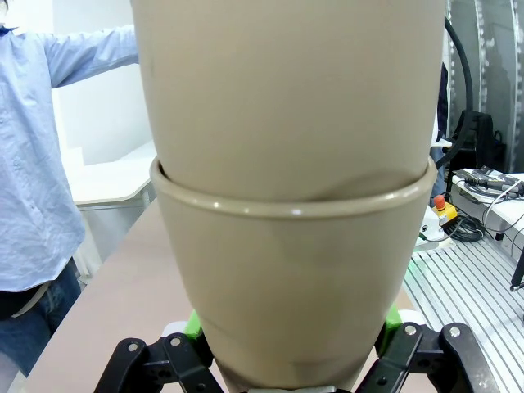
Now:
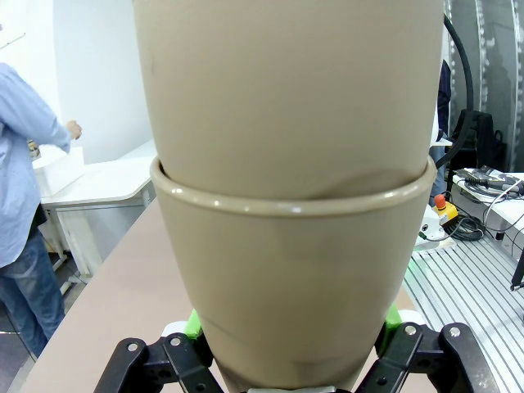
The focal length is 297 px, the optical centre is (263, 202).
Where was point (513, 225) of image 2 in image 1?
[513, 225]
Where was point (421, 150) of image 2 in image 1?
[421, 151]
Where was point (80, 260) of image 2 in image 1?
[80, 261]
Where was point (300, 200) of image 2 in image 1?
[301, 202]
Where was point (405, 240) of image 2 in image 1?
[405, 241]
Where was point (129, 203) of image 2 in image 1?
[129, 204]
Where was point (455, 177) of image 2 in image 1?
[455, 177]
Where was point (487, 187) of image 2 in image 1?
[487, 188]
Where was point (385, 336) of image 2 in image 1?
on the gripper
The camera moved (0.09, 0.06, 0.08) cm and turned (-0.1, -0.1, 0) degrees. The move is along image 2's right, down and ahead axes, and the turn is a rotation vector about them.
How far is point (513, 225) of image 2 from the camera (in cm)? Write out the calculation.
In image 1: (513, 225)
Lens distortion: too large to triangulate
Depth ≈ 66.0 cm
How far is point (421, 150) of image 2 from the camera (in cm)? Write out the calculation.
In image 1: (421, 151)
Lens distortion: too large to triangulate
Depth ≈ 6.1 cm
